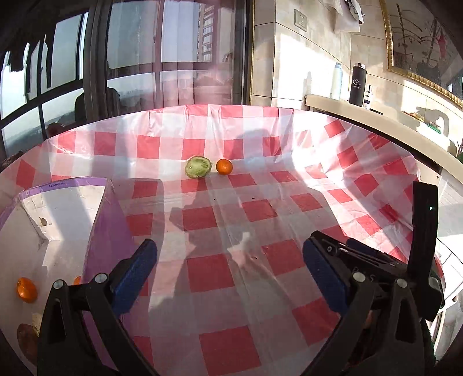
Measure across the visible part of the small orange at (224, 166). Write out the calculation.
Real size ≈ 4.2 cm
Endpoints: (215, 166), (233, 166)
Size in the image = 233 − 215 = 18 px
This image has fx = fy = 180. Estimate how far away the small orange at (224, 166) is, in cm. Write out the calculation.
Depth = focal length × real size / size in the image = 180 × 4.2 / 18 = 42.0 cm
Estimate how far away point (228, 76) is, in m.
0.629
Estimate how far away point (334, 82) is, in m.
0.563
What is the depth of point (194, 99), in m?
0.636
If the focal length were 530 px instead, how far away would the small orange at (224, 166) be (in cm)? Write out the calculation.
Depth = focal length × real size / size in the image = 530 × 4.2 / 18 = 123.7 cm
